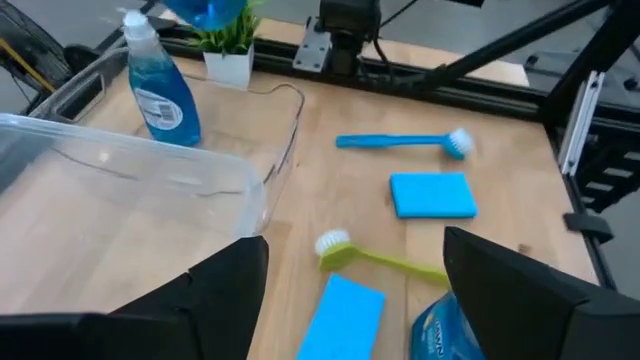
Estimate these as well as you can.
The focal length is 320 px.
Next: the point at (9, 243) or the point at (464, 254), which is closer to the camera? The point at (464, 254).
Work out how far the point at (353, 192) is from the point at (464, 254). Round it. 13 in.
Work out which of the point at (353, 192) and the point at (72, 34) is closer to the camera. The point at (353, 192).
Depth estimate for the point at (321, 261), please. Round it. 14 in.
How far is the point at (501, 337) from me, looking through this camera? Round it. 3 in.
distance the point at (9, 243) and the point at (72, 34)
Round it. 96 in.
